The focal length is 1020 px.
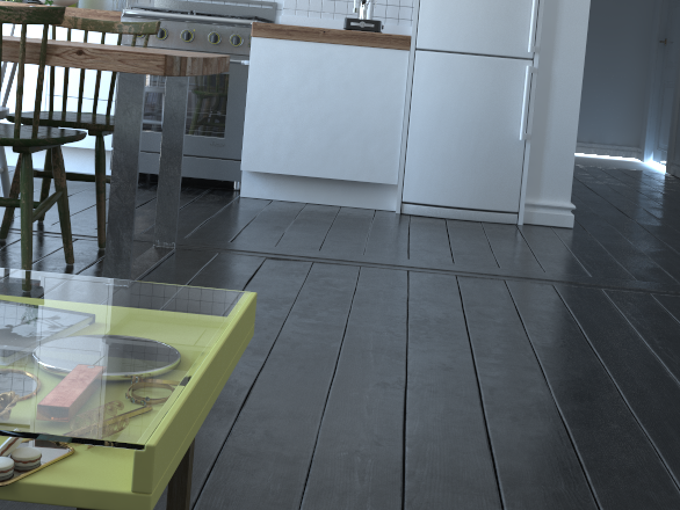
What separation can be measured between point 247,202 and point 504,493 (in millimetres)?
3275

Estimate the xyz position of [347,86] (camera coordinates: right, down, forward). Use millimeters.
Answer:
(36, -824, 4952)

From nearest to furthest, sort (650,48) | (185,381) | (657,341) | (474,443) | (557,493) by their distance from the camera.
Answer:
(557,493) < (474,443) < (657,341) < (185,381) < (650,48)

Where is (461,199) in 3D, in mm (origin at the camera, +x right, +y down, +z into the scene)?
(592, -269, 4989)

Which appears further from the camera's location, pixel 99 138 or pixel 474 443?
pixel 99 138

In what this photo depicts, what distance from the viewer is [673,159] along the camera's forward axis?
841 centimetres

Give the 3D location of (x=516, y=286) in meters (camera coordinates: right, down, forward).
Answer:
(0.62, 0.11, 3.63)

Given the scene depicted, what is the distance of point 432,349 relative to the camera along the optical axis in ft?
9.10

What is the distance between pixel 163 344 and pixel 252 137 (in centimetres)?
297

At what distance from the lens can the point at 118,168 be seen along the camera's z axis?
307cm

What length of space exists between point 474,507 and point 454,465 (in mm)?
176

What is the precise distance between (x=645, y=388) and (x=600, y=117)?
7.47 m

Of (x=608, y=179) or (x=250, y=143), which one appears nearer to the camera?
(x=250, y=143)

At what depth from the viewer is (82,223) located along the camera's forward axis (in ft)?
13.5

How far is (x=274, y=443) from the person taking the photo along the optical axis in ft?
6.74

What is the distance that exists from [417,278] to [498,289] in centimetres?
28

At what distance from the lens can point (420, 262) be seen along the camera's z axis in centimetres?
388

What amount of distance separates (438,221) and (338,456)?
117 inches

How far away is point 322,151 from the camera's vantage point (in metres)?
5.02

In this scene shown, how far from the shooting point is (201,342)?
7512 mm

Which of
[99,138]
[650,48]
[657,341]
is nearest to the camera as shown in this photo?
[657,341]

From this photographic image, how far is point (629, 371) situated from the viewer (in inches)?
107

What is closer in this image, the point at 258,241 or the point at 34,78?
the point at 258,241
